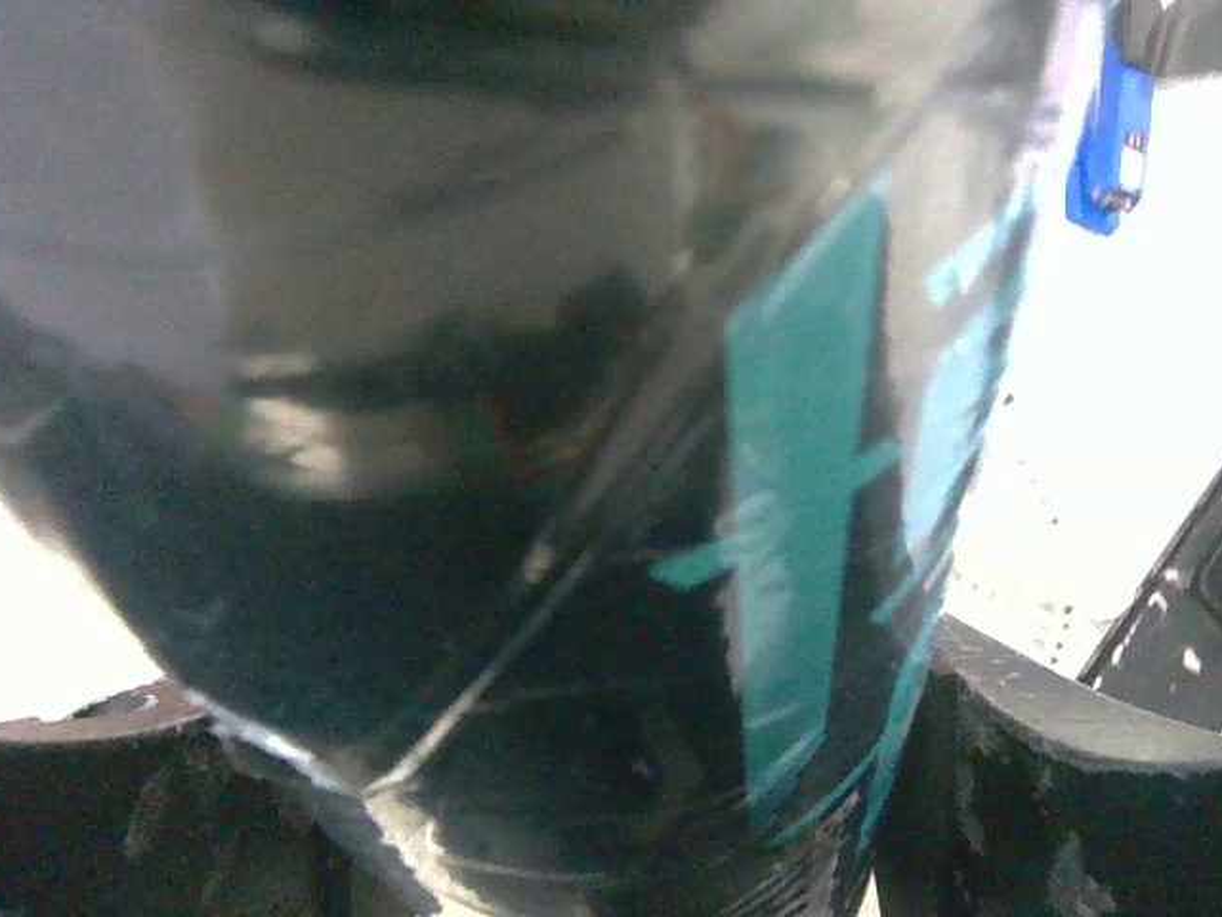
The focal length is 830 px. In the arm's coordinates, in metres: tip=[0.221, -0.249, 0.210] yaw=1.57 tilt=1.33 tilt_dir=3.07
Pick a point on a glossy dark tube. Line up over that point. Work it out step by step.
Glossy dark tube: at (453, 329)
Where the gripper would land: (541, 708)
Error right in the image ≈ -0.035 m
Error up in the image ≈ -0.020 m (as if seen from straight overhead; perspective puts the point's pixel above the landing spot)
Image right, in the arm's axes = (cos(yaw), sin(yaw)) = (cos(1.57), sin(1.57)) = (0.001, 1.000)
Image up, in the arm's axes = (-sin(yaw), cos(yaw)) = (-1.000, 0.001)
Move = error right * image right + error up * image up = -0.035 * (0.001, 1.000) + (-0.020) * (-1.000, 0.001) = (0.020, -0.035) m
New position = tip + move = (0.221, -0.249) + (0.020, -0.035) = (0.241, -0.284) m
Length of the move = sqrt(0.020^2 + (-0.035)^2) = 0.040 m
Lined up before the move (within 0.02 m)? 0.040 >= 0.02, so no
